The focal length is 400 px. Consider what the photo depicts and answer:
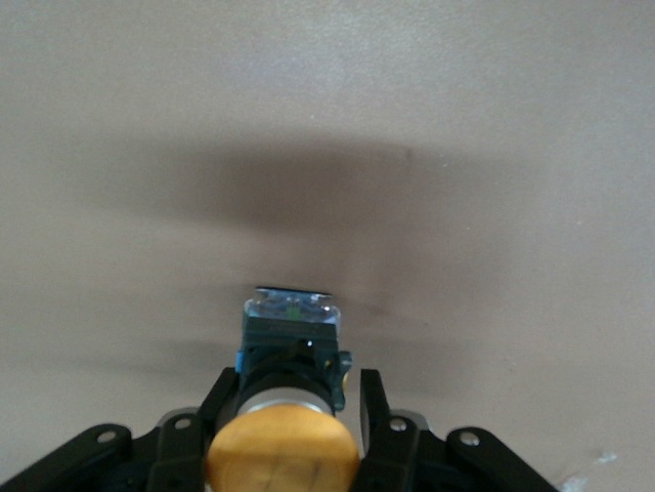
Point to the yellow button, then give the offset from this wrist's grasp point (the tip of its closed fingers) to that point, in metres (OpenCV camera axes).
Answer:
(282, 450), offset (0.000, -0.013, -0.073)

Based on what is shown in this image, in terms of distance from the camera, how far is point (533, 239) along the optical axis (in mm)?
157

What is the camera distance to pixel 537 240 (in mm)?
157

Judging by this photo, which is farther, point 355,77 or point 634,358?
point 634,358

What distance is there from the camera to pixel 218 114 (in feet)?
0.47

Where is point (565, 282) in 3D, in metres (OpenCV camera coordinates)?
(0.097, 0.014, 0.162)

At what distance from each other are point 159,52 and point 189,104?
0.76 inches

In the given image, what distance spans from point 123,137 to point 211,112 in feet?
0.12

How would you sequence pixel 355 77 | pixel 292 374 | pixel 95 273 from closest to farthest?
pixel 292 374
pixel 355 77
pixel 95 273

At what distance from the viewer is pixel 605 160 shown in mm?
146

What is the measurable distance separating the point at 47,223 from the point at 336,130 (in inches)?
4.79

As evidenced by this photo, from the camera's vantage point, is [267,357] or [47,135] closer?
[267,357]

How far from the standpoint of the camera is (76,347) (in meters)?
0.18

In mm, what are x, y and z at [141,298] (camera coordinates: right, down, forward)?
(-80, 22, 168)

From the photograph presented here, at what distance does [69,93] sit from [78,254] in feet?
0.21

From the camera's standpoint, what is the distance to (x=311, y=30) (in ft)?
0.44

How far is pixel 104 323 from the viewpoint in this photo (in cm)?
17.3

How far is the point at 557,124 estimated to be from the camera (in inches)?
5.62
